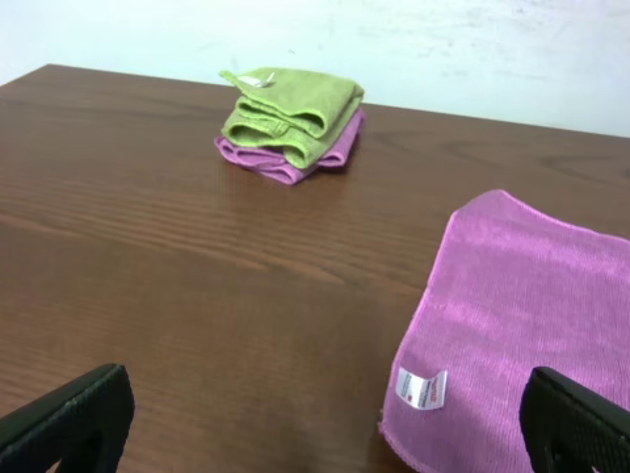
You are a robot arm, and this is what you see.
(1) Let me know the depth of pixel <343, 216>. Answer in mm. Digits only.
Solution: 396
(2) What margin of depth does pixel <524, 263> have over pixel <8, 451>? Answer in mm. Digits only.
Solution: 293
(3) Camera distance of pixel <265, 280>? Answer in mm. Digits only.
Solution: 331
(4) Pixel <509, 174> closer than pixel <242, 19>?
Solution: yes
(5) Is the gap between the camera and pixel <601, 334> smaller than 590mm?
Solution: yes
